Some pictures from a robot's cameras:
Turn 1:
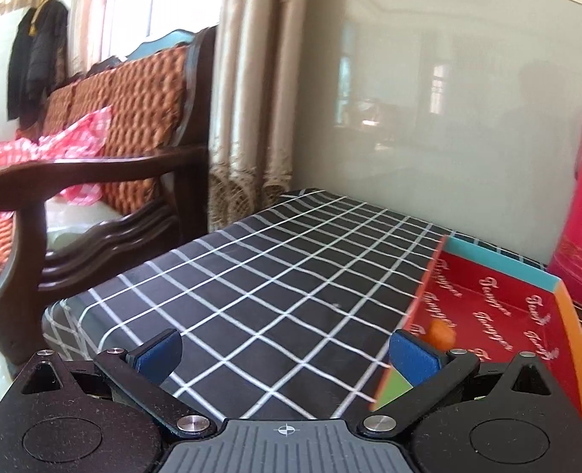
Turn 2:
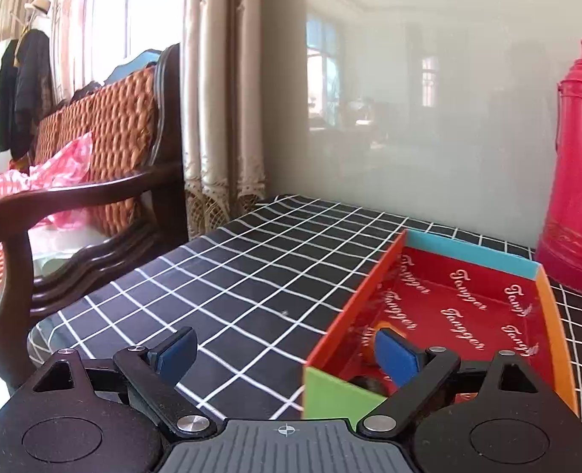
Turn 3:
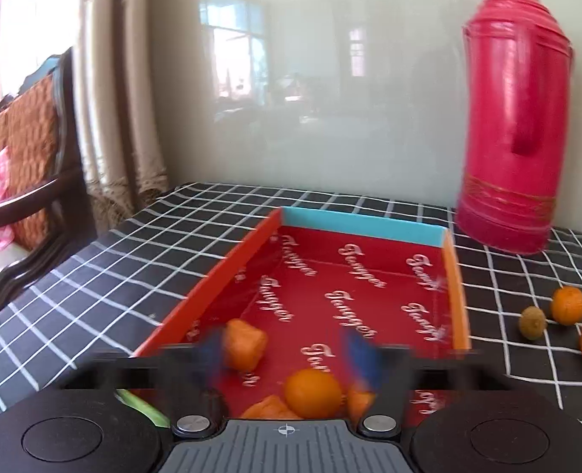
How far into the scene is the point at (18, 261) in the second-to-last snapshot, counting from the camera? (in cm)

I'd say 42.1 centimetres.

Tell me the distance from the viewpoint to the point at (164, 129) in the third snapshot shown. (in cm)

It's roughly 61.6 centimetres from the lens.

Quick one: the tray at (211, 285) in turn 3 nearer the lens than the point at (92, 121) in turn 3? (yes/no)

Yes

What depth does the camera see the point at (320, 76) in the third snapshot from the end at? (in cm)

Maybe 61.8 centimetres.

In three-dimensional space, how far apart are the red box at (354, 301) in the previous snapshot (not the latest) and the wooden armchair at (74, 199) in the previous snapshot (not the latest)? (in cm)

About 52.9 centimetres apart.

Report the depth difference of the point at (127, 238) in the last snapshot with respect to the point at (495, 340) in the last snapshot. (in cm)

The gap is 18.4 centimetres.

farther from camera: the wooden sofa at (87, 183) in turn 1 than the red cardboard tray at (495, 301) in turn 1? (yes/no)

Yes

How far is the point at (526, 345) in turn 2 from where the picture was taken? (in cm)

Estimated at 22.2 centimetres.

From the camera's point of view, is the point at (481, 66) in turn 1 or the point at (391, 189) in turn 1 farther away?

The point at (391, 189) in turn 1 is further away.

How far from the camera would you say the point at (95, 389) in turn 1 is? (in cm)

7.5 centimetres from the camera.

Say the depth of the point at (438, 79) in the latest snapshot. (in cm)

Approximately 39.7 centimetres.

